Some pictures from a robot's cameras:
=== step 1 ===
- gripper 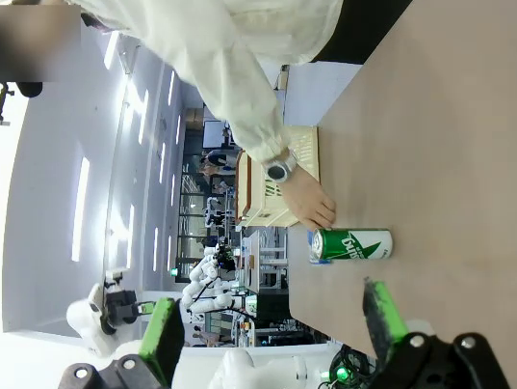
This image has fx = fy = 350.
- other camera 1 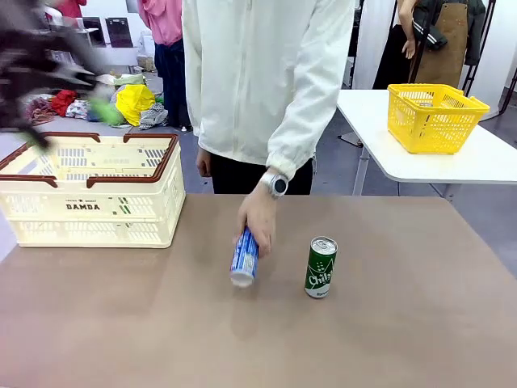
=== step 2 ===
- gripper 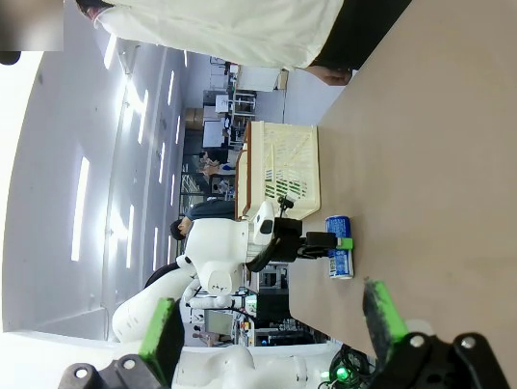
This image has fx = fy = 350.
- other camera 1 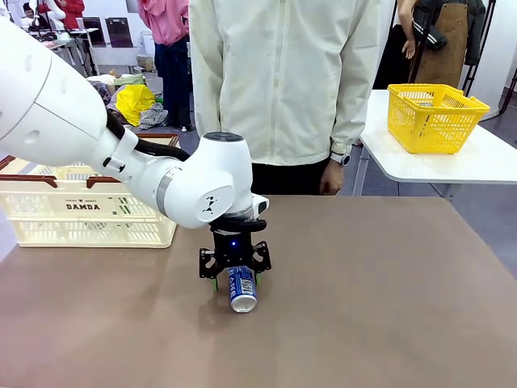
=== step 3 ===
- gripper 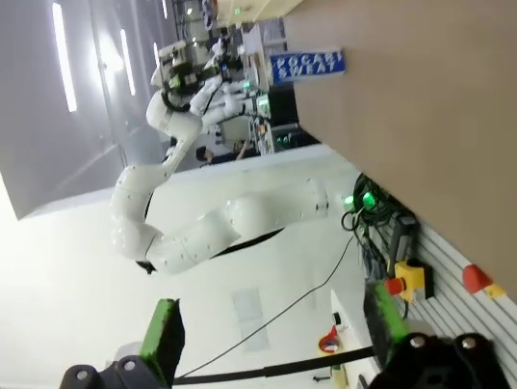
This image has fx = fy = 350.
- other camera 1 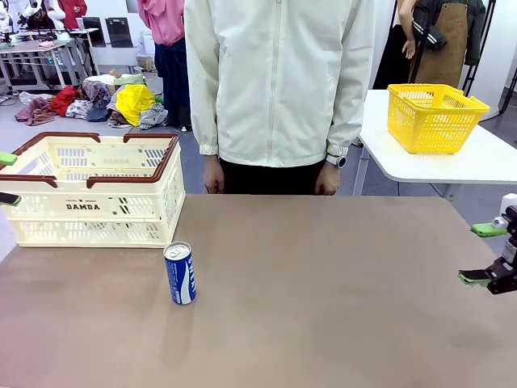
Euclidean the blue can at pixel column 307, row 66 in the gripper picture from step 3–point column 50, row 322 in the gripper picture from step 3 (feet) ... 7
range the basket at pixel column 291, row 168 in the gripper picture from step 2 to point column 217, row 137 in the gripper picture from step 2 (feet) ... 13
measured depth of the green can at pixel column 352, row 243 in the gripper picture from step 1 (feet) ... 2
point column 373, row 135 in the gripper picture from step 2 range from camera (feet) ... 2
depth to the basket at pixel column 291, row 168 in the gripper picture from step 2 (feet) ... 3
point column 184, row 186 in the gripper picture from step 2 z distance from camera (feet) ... 16
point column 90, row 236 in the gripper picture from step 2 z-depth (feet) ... 11
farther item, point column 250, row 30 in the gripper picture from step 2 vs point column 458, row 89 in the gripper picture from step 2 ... point column 250, row 30 in the gripper picture from step 2
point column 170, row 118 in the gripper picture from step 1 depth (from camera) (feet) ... 16
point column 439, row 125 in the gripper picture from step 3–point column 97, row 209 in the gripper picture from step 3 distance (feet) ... 5
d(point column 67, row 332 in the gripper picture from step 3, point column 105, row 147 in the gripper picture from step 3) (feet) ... 6
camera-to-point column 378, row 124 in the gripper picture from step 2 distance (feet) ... 2
